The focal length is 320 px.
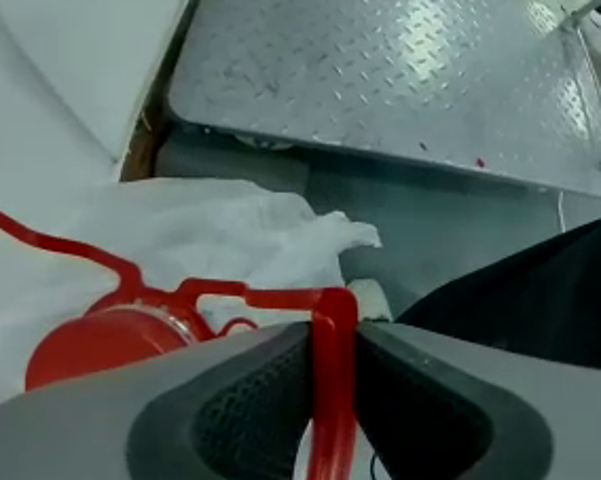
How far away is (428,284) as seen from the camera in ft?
2.262

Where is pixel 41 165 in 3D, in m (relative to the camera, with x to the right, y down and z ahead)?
(-0.289, -0.069, 0.299)

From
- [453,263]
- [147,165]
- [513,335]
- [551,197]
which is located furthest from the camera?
[551,197]

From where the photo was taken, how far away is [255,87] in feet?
1.548

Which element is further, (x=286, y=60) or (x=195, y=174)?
(x=195, y=174)

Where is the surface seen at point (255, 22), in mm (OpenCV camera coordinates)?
(-88, -381, 479)

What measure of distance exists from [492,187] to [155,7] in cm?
85.8

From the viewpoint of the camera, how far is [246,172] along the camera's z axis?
0.599 m

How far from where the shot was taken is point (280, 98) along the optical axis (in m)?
0.479

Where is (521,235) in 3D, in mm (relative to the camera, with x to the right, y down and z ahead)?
(592, 10, 754)

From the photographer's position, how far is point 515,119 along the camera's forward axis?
56.4 cm

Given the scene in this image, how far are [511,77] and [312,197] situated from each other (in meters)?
0.542

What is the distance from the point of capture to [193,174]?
580 mm

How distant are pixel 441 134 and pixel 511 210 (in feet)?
1.321

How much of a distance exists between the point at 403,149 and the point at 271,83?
25.0 centimetres

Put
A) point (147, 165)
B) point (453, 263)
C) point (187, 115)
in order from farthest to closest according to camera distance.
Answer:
point (453, 263) → point (147, 165) → point (187, 115)

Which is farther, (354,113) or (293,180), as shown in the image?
(293,180)

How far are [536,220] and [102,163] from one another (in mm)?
1017

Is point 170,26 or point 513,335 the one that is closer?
point 513,335

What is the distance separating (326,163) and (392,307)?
338 millimetres

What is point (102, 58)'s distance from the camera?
1.074 feet

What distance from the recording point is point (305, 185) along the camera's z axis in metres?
0.626

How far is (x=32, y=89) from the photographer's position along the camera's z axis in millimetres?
245
